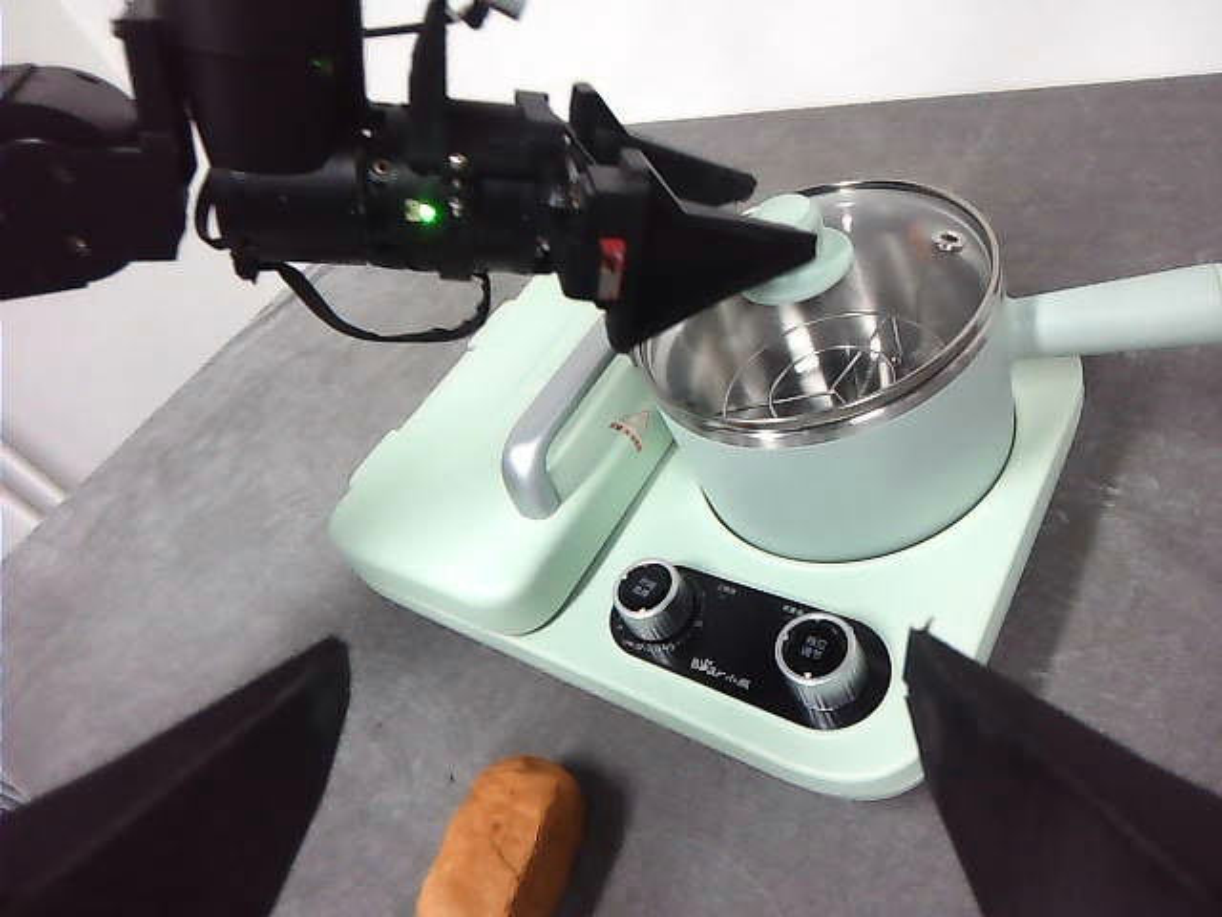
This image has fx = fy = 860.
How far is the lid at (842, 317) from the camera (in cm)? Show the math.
True size: about 14.9 cm
Edges: (714, 437), (965, 204)
Apparent size = sqrt((965 - 714)^2 + (437 - 204)^2) = 342 px
Distance from the camera = focal length * true size / apparent size = 860 * 14.9 / 342 = 37.5 cm
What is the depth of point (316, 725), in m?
0.11
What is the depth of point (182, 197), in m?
0.29
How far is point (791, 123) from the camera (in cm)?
78.1
